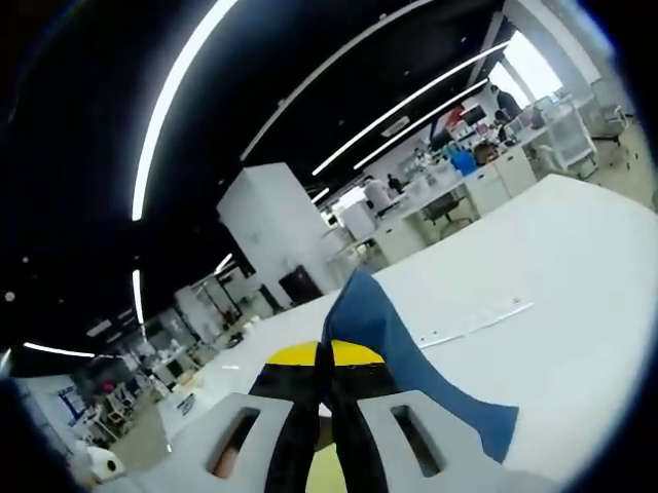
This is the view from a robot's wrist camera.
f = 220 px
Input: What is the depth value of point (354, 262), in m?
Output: about 3.72m
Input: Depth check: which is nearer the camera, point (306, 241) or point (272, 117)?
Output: point (272, 117)
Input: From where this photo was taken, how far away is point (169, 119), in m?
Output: about 1.60m
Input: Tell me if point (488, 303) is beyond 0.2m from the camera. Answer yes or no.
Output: yes
